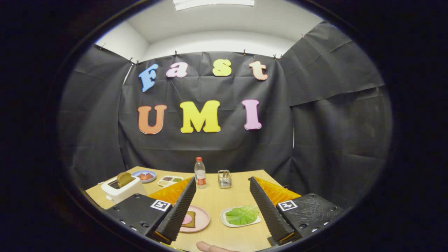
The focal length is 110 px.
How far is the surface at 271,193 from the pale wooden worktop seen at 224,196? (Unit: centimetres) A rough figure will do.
The 3D distance between the surface at 271,193 and the pale wooden worktop seen at 224,196 comes to 54 cm.
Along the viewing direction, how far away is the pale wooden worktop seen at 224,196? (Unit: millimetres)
The pale wooden worktop seen at 224,196 is at a depth of 502 mm.
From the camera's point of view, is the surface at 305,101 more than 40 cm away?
yes
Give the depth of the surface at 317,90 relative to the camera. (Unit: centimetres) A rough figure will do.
Relative to the camera, the surface at 317,90 sits at a depth of 66 cm.
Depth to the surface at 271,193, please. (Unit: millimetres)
Relative to the camera, the surface at 271,193 sits at a depth of 91 mm.
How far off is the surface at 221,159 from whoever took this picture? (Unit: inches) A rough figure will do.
The camera sees the surface at 221,159 at a depth of 38 in.
